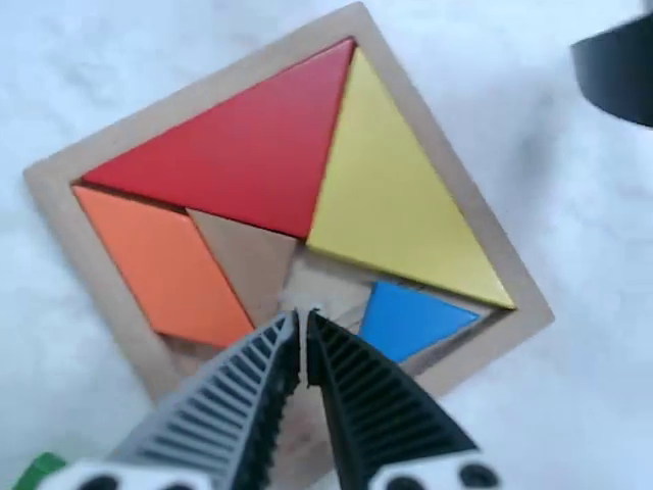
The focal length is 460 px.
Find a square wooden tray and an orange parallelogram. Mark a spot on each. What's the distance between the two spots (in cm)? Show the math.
Square wooden tray: at (53, 209), depth ≈ 13.8 cm
Orange parallelogram: at (163, 265), depth ≈ 13.8 cm
Offset across the image ≈ 3.7 cm
Depth offset = 13.8 − 13.8 = 0.0 cm
Straight-line distance = √(offset across the image² + depth offset²) = √(3.7² + 0.0²) = 3.7 cm
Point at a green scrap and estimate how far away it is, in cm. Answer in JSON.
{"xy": [36, 472], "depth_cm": 12.6}
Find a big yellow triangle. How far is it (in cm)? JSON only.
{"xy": [394, 199], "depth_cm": 14.6}
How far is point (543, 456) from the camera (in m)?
0.150
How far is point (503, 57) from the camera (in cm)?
16.5
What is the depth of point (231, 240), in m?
0.140
